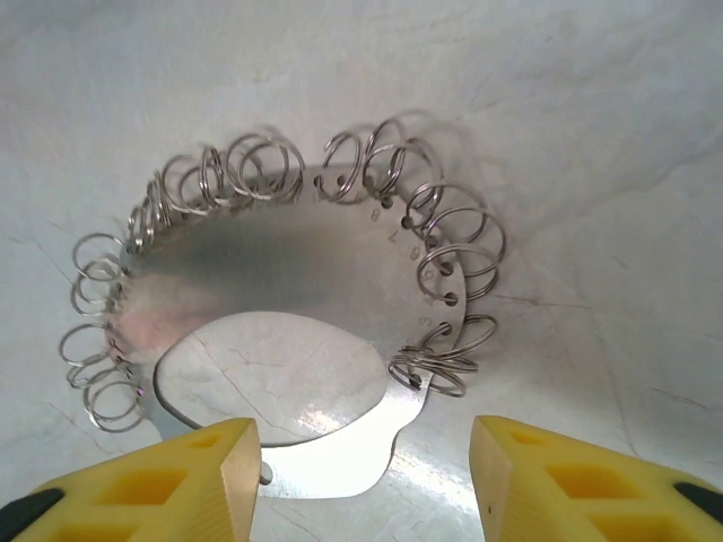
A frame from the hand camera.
1. Please determine how far apart pixel x=468, y=134 and pixel x=17, y=58 are. [centimeters] A rough figure will do.
27 cm
2. Which is nearest the camera out of pixel x=84, y=20 and pixel x=226, y=293?
pixel x=226, y=293
3. Out of pixel x=236, y=492 and pixel x=212, y=137, which one is the farther away?
pixel x=212, y=137
4. Tell me the distance between pixel x=299, y=429 and pixel x=84, y=20. [centimeters] A rough figure will do.
23 cm
